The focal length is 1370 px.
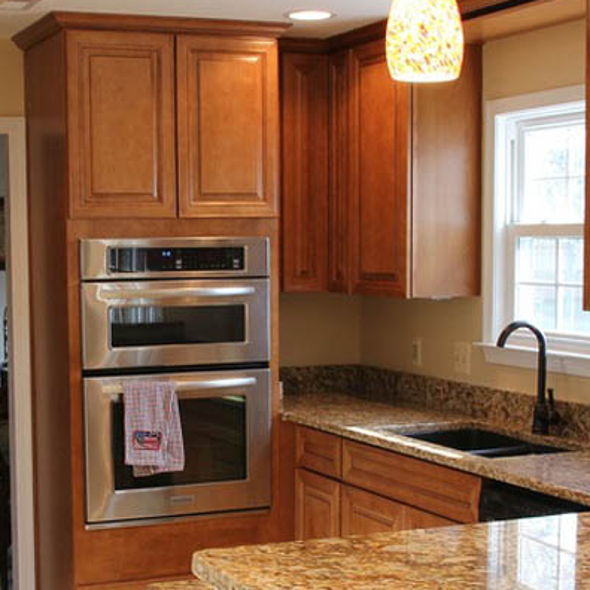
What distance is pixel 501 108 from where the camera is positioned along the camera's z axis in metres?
5.02

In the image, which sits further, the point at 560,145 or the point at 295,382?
the point at 295,382

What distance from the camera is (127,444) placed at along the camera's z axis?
506cm

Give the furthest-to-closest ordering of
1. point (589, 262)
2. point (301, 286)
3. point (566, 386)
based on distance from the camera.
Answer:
1. point (301, 286)
2. point (566, 386)
3. point (589, 262)

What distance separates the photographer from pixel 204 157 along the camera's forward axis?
518 cm

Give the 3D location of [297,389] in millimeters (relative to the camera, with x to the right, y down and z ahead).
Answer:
(10, 411, 5952)

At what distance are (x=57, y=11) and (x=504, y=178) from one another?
1698mm

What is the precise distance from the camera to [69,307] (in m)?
5.05

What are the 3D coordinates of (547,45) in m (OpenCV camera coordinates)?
(0.87, -0.86, 4.75)

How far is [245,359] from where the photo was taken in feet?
17.3

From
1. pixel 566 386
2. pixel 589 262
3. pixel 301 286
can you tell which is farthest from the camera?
pixel 301 286

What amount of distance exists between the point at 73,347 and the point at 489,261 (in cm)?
157

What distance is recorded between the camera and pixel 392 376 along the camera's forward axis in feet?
19.0

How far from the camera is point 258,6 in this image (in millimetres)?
4810

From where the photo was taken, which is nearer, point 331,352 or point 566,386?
point 566,386

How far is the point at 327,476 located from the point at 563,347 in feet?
3.29

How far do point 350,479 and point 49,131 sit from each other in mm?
1725

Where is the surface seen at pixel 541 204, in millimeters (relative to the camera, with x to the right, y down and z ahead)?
(894, -328, 4948)

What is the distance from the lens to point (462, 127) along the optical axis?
16.8 ft

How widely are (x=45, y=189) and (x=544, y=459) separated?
230 cm

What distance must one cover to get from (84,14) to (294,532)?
2081mm

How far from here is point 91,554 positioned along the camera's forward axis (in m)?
5.12
